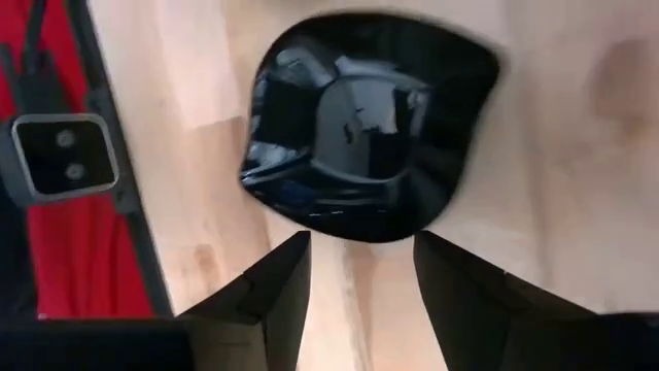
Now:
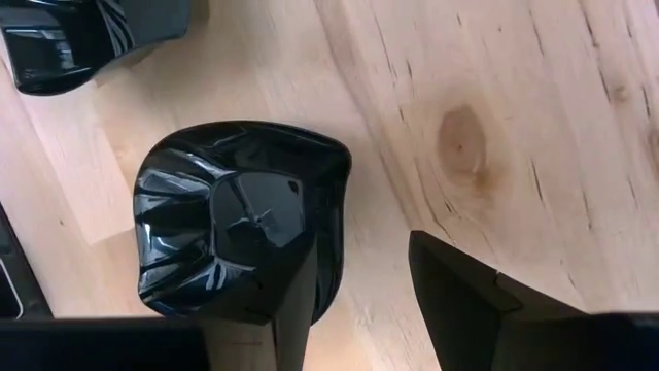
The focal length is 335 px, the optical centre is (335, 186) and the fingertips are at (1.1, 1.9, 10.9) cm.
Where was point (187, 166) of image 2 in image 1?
[313, 56]
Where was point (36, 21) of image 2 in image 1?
out of view
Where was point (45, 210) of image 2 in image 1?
[148, 90]
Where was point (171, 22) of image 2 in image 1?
out of view
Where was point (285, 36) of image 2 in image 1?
out of view
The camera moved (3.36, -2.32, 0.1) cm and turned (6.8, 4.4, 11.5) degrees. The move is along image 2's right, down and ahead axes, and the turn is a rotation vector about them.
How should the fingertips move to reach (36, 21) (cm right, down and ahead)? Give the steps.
Same point in image 1: out of view, so can't triangulate
Depth ≈ 11.7 cm
Right of the camera ≈ -10.6 cm
Down from the camera ≈ -5.8 cm
Offset = (right, down, depth) - fingertips = (-10.6, -5.8, 11.7) - (1.1, 1.9, 10.9) = (-11.7, -7.7, 0.8) cm
Would the fingertips close on that exact spot? no
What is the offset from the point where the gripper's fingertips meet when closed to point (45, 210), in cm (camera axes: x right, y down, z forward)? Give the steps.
Same point in image 1: (148, 90)
Lens distortion: small
With the camera's turn undone = (148, 90) rotated by (-6.8, -4.4, -11.5) degrees = (105, 170)
Shift in x = 105 - 45 = 60 px
Pixels from centre = 105 - 335 = -230 px
Depth = (focal length × move right - pixels from centre × move ahead) / shift = (335 × 3.36 - (-230) × 0.1) / 60 = (1125.6 - (-23)) / 60 = 1148.6 / 60 = 19.1 cm
Right of the camera ≈ -16.8 cm
Down from the camera ≈ 1.4 cm
Offset = (right, down, depth) - fingertips = (-16.8, 1.4, 19.1) - (1.1, 1.9, 10.9) = (-17.9, -0.5, 8.2) cm
Would the fingertips close on that exact spot? no
